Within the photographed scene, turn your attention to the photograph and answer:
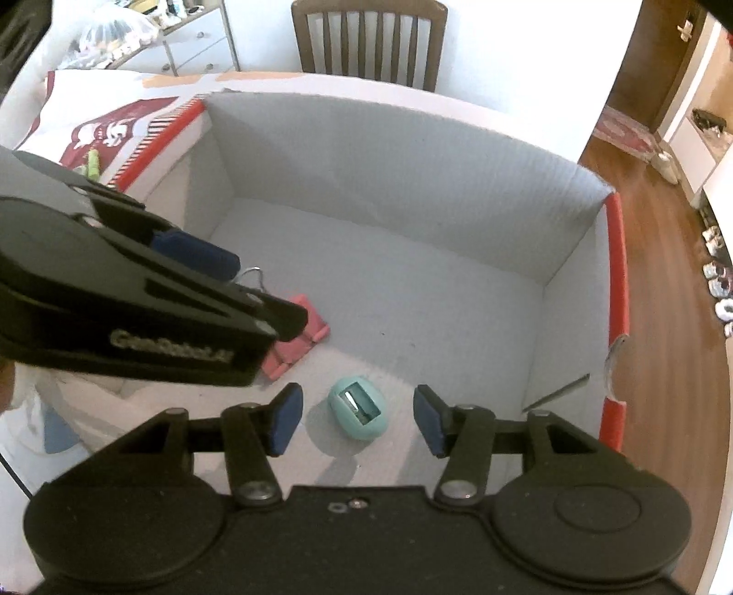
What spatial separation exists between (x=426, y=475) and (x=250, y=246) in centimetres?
21.1

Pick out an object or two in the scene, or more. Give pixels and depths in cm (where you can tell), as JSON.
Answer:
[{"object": "wooden chair", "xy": [363, 6]}, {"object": "teal egg-shaped sharpener", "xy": [358, 408], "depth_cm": 18.6}]

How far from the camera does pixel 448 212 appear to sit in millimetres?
219

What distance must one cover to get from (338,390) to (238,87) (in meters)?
0.452

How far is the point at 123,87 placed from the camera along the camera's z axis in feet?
1.563

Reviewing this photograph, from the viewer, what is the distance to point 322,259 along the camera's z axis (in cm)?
25.3

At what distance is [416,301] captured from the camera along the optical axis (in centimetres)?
23.6

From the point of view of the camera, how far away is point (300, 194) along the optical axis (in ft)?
0.848

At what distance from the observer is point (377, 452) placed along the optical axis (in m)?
0.193

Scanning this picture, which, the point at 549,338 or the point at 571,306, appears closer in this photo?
the point at 571,306

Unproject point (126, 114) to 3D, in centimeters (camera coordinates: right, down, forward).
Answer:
(-38.0, -32.6, 38.9)

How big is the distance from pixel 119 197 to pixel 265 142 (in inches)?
5.00

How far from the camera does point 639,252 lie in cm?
118.2

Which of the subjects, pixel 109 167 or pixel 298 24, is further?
pixel 298 24

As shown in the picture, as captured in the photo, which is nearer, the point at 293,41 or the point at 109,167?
the point at 109,167

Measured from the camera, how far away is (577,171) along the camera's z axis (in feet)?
0.489

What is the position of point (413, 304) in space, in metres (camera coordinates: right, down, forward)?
(0.038, -0.006, 0.235)

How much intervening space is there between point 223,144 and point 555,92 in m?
1.045
